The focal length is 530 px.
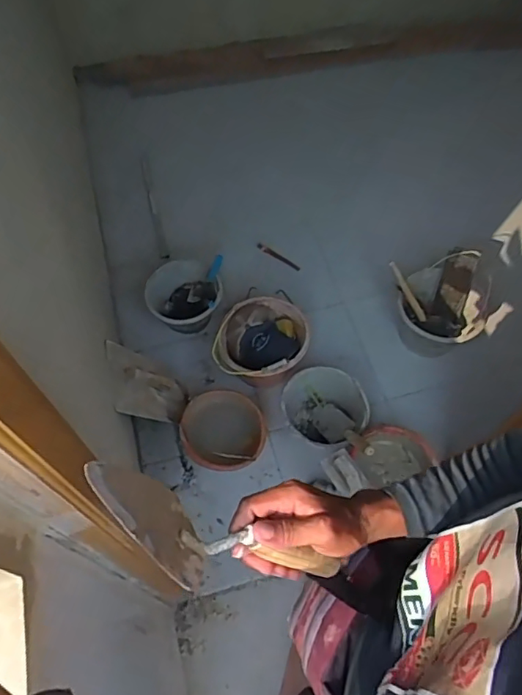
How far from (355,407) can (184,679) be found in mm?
828

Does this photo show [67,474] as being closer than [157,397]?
Yes

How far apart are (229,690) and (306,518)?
1.12 metres

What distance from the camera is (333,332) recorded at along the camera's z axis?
1823 millimetres

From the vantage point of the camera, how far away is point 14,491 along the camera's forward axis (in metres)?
0.48

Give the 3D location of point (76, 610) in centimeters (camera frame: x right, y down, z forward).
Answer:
(-44.1, 63.0, 128.7)

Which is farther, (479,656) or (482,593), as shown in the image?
(482,593)

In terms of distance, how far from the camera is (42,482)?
19.25 inches

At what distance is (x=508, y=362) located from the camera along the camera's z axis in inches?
67.83

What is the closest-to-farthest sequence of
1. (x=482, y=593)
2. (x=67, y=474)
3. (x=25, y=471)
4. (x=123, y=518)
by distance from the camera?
(x=482, y=593), (x=123, y=518), (x=25, y=471), (x=67, y=474)

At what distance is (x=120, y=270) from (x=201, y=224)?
1.198 ft

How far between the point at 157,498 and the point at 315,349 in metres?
1.40

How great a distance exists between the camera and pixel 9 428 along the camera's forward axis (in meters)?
0.40

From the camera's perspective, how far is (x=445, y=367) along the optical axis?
1.75 m

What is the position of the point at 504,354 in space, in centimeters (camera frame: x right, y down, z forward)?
(78.9, 2.1, 173.1)

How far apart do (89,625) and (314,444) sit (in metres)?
0.71

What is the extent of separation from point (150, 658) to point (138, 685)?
60 mm

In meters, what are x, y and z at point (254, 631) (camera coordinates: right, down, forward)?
(-0.018, 0.740, 1.400)

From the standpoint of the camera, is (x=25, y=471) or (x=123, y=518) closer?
(x=123, y=518)

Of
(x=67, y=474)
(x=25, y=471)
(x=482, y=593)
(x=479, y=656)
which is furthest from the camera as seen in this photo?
(x=67, y=474)

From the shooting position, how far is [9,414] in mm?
408

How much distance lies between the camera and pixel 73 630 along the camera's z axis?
4.172 feet

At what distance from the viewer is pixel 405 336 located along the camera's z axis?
1.76 metres
